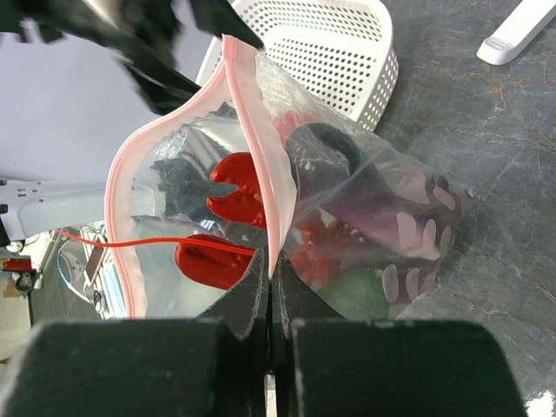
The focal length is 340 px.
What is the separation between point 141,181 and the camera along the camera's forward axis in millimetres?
210

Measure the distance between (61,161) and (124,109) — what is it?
0.176 meters

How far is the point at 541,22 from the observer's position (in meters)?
0.330

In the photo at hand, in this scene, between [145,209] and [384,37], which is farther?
[384,37]

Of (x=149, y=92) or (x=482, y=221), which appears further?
(x=482, y=221)

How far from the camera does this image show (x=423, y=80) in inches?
16.45

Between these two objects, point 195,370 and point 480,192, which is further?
point 480,192

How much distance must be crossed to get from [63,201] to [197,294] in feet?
1.097

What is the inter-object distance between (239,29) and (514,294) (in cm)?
37.2

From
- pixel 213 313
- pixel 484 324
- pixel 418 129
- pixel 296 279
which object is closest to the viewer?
pixel 213 313

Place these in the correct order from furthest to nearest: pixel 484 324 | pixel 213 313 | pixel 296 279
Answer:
1. pixel 484 324
2. pixel 296 279
3. pixel 213 313

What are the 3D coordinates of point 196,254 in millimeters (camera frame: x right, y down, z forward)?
(-46, 26, 194)

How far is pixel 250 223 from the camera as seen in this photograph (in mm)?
198

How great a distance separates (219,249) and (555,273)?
0.310m

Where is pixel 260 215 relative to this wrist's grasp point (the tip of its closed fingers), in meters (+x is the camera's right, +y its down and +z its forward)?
(-0.008, -0.018, 0.049)

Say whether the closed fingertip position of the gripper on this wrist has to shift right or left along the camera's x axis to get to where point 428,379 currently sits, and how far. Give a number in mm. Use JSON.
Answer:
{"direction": "right", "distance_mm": 16}

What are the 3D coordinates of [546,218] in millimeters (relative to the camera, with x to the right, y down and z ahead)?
(254, 8, 316)

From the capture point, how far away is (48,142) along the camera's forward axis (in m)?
0.683

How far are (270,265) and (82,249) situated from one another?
1180mm

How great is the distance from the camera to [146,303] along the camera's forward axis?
20.2 centimetres

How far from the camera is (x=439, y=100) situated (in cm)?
40.1

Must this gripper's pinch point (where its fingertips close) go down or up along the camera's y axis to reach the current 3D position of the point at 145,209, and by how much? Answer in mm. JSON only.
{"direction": "up", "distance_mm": 21}

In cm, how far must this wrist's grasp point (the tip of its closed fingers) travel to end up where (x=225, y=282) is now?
5.6

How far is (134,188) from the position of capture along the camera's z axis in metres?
0.210

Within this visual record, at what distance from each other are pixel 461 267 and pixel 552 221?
3.56 inches

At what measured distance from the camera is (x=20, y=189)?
427 mm

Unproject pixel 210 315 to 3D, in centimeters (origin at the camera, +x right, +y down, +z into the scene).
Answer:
(-1.6, 2.5, 8.0)
